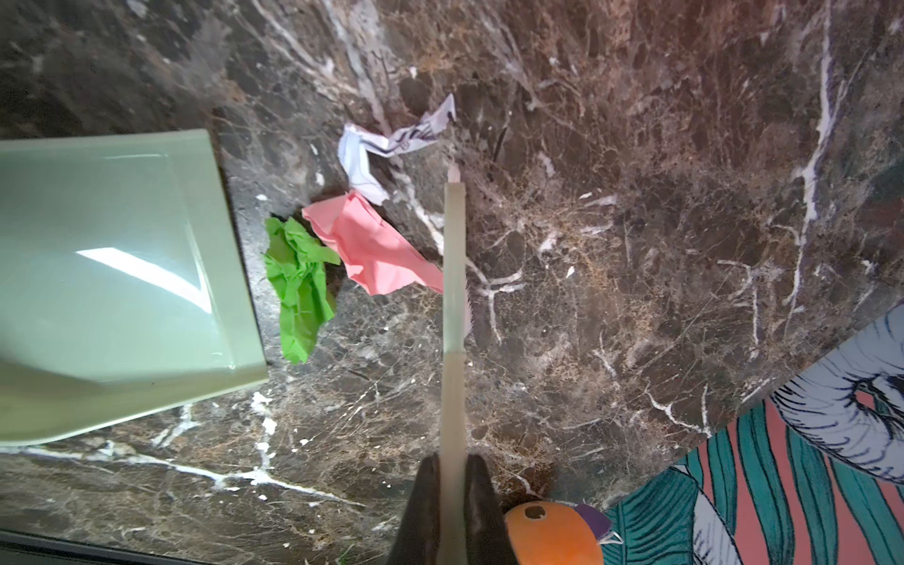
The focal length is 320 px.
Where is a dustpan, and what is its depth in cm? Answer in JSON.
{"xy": [130, 336], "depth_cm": 17.1}
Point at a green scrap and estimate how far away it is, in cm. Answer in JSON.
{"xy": [296, 255], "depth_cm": 16.6}
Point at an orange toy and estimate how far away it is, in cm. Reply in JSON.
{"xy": [551, 534], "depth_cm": 30.2}
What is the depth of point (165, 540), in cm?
25.1
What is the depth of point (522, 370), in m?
0.26
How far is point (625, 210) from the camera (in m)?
0.21
